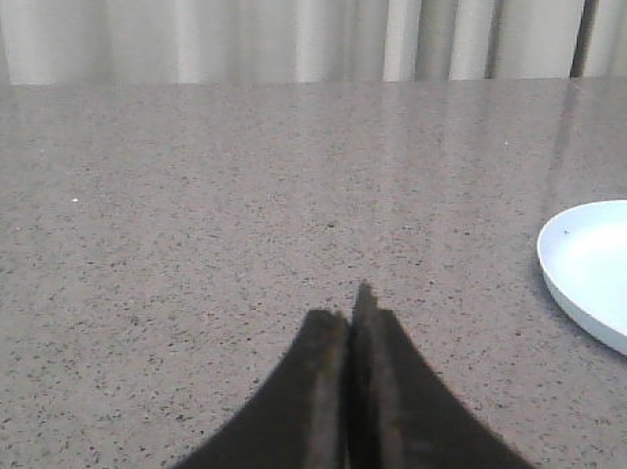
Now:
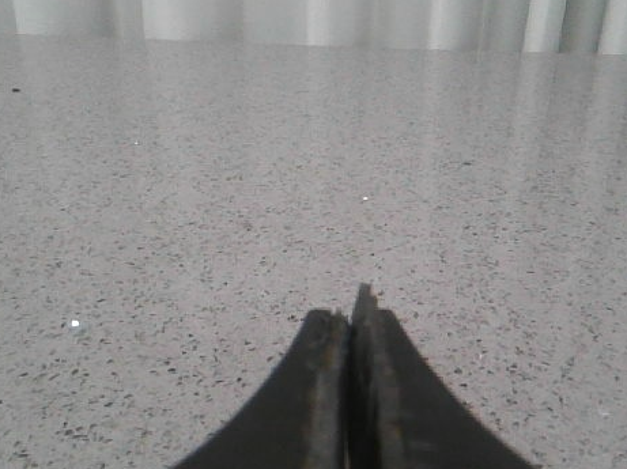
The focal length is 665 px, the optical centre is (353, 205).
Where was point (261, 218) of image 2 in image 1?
[148, 308]
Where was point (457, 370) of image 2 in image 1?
hidden
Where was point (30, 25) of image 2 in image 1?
out of view
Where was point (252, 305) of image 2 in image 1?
[146, 407]
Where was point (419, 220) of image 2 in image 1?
[289, 295]
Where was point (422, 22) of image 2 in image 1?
[289, 56]
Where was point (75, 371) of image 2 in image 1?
out of view
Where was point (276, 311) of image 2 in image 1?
[168, 412]
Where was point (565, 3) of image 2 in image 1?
[417, 34]
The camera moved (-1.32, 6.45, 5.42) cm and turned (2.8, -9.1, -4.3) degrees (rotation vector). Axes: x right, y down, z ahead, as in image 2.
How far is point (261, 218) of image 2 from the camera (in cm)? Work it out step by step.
In image 1: (148, 308)
Lens distortion: small
Without the rotation = (148, 308) rotated by (-2.8, 9.1, 4.3) degrees = (250, 326)
Disparity in y = 326 − 218 = 108 px
Pixels from centre = 326 − 205 = 121 px
Depth = (focal length × move down − pixels from centre × move ahead) ÷ disparity = (665 × 6.45 − 121 × 5.42) ÷ 108 = (4289.25 − 655.82) ÷ 108 = 3633.43 ÷ 108 = 33.6 cm
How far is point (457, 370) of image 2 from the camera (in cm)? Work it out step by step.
In image 1: hidden, so can't triangulate
Estimated depth ≈ 23.5 cm
